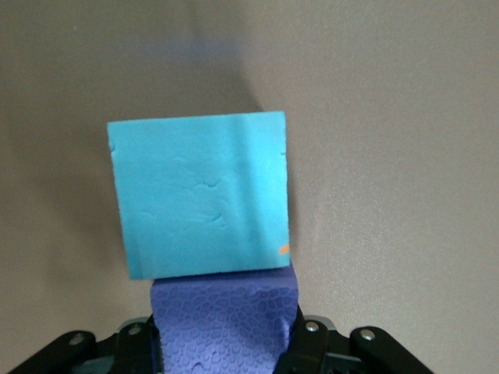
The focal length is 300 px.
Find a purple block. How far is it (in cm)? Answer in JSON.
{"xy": [226, 328], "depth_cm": 11.7}
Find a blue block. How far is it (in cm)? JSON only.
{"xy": [203, 202], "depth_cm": 10.9}
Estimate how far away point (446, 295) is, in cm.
17.8
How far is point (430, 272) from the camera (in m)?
0.176
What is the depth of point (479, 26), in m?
0.152
